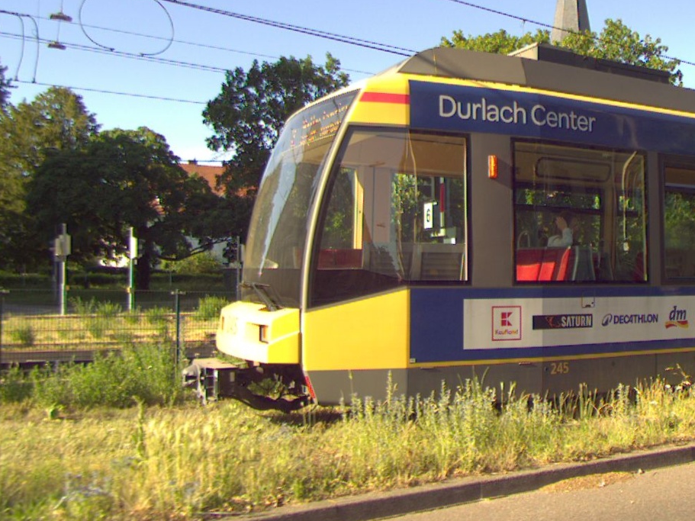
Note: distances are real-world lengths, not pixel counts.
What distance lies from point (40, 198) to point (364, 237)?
41.6 metres

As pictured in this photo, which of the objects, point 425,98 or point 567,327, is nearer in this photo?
point 425,98

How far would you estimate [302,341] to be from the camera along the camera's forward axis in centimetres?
593

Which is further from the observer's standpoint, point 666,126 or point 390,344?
point 666,126

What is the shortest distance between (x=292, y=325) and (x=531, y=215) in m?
2.64

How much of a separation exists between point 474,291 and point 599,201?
1599mm

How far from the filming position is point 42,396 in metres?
7.81

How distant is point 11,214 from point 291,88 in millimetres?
53972

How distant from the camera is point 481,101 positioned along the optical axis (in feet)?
21.0

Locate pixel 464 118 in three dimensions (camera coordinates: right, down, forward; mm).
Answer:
(1013, -1161, 6330)

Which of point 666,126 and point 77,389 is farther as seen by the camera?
point 77,389

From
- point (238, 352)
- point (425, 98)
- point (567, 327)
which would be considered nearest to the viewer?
point (238, 352)

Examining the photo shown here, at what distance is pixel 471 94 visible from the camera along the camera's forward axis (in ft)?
20.8

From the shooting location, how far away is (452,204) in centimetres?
628

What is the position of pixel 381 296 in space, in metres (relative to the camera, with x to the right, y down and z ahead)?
(0.29, 0.28, 6.09)

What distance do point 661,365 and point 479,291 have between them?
1768 mm

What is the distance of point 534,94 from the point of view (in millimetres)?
6645

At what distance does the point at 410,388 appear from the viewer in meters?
6.15

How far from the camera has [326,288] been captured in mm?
5974

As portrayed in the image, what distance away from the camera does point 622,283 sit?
22.7 ft

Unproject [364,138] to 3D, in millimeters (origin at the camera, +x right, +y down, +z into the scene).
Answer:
(208, -1295, 8341)

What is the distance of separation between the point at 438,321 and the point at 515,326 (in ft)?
2.53

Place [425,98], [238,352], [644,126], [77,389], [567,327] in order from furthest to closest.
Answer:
[77,389] > [644,126] > [567,327] > [425,98] > [238,352]
